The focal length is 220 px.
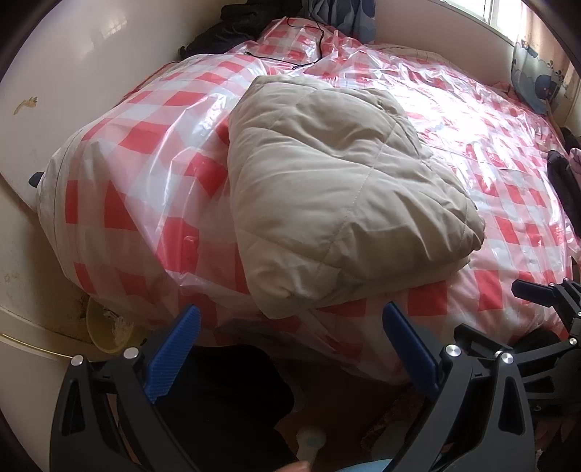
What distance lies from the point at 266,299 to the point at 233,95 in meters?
0.381

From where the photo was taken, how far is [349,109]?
0.179m

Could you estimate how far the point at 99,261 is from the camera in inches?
8.41

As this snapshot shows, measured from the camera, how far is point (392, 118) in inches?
7.66

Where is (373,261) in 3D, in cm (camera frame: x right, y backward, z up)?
(5.2, -13.5, -1.2)

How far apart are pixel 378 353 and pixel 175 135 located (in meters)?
0.374

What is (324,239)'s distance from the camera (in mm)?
131

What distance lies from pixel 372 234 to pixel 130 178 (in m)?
0.239

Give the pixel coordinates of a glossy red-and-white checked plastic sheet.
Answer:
[490,156]

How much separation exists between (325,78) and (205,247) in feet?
2.134

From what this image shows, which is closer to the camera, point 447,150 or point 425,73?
point 447,150

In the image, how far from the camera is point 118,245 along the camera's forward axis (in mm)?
205

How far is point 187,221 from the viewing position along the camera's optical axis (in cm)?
22.4

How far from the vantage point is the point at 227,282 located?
0.226 m

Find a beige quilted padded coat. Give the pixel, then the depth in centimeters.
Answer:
[337, 203], 13.6 centimeters

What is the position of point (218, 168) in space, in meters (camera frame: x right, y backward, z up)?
(-0.098, -0.278, 0.100)

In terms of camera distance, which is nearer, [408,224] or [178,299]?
[408,224]

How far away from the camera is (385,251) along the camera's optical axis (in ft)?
0.439

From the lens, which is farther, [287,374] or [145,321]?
[287,374]
